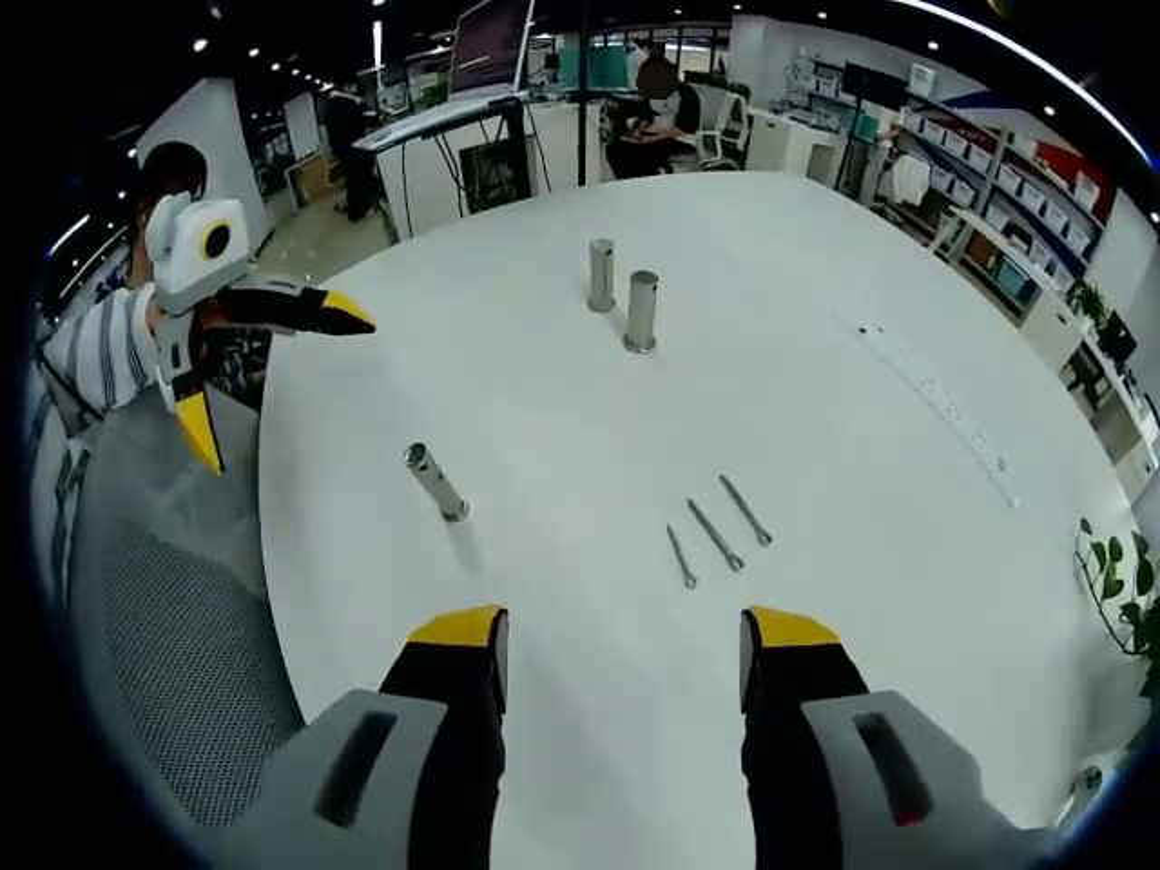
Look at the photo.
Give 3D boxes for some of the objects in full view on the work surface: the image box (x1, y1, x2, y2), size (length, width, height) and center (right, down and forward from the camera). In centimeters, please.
- silver metal cylinder pin: [404, 442, 469, 522], [1.6, 1.2, 6.3], [-7.6, 2.8, 19.9] cm

